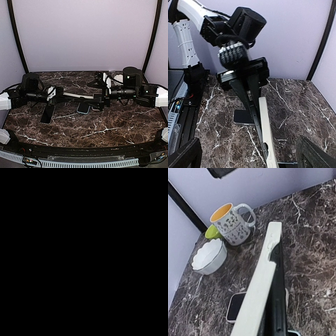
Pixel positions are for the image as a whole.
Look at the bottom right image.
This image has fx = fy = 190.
Which lies at the greater depth: the patterned mug at (231,223) or the cream phone case at (254,313)? -> the patterned mug
Is the camera closer to point (334,168) than to point (326,241)? -> no
Find which of point (323,234) and point (229,241) lies farther from the camera. -> point (229,241)
Which sits closer to the camera, point (205,222) or point (290,262), in this frame? -> point (290,262)
